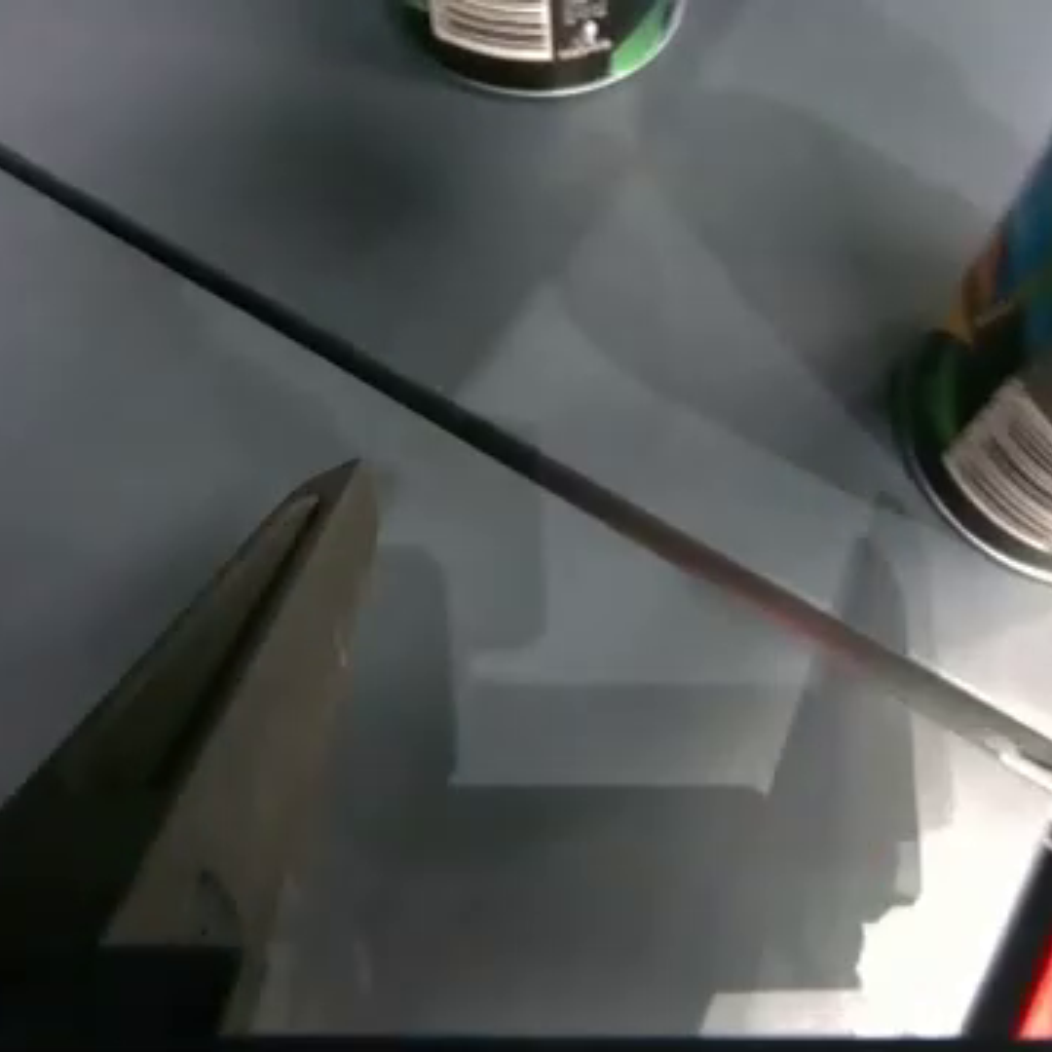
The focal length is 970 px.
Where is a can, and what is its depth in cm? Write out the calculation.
Location: (542, 48)
Edge pixels: (428, 48), (661, 48)
Apparent span = 661 - 428 = 233 px
Actual span ≈ 5.1 cm
Distance from the camera = focal length × actual span / apparent span = 970 × 5.1 / 233 = 21.2 cm
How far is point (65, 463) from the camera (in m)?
0.184
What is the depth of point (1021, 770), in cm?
17.5
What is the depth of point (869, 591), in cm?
18.4
